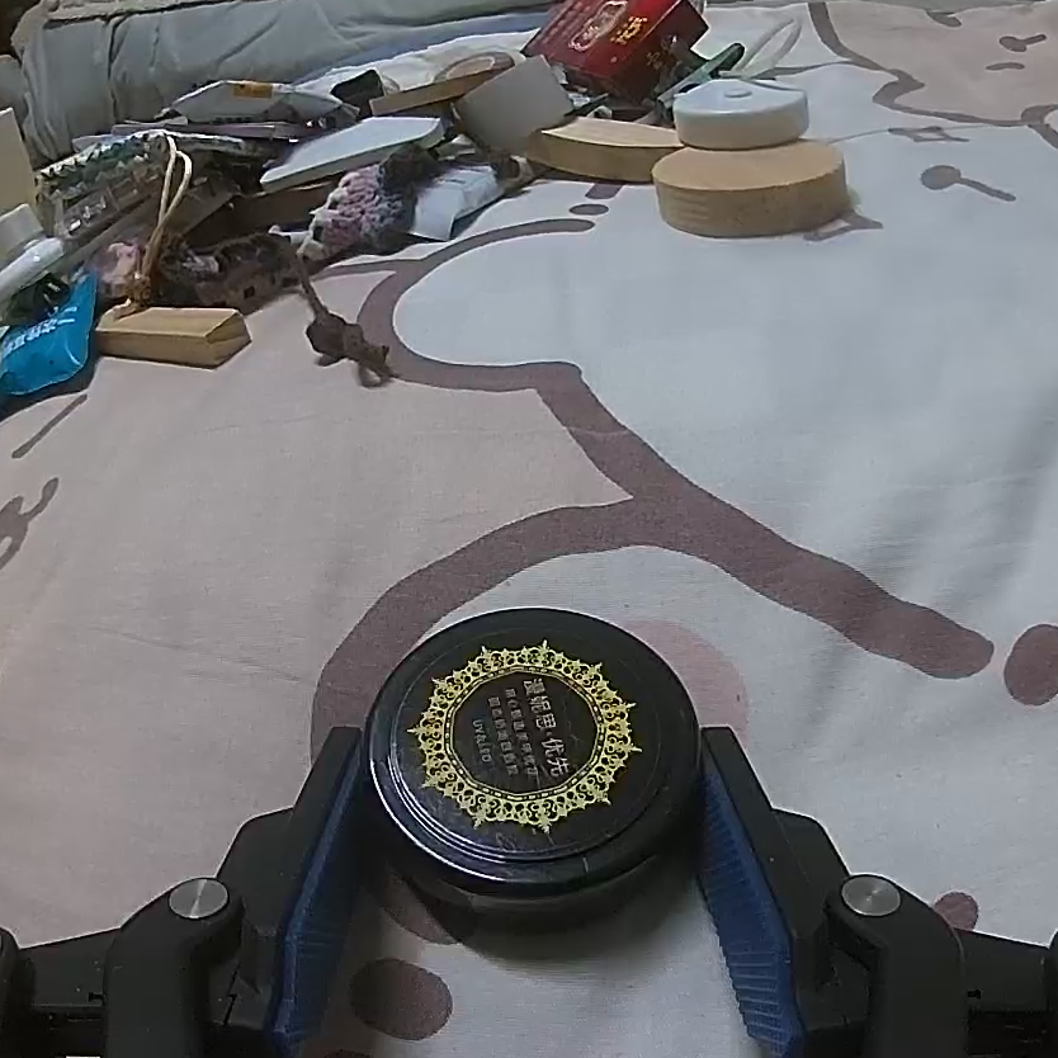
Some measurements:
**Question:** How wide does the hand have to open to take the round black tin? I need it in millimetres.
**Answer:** 45

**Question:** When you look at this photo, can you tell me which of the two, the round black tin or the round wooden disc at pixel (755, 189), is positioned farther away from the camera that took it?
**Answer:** round wooden disc

